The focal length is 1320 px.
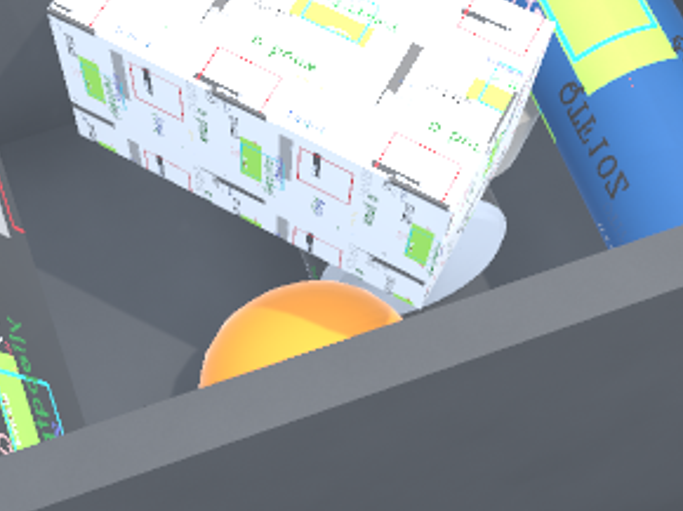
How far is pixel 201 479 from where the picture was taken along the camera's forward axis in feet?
0.911

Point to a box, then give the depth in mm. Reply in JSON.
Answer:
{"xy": [295, 71], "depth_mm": 337}

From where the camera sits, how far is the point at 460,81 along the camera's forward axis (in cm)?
33.9

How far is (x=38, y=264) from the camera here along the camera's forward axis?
20.97 inches

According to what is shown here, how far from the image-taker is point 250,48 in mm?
339

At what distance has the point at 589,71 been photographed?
0.410m

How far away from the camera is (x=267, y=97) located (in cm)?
33.4

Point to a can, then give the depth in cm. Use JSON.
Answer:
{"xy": [622, 74], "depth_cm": 40.5}

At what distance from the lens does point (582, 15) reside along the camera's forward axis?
0.415 metres

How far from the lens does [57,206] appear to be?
1.792 ft
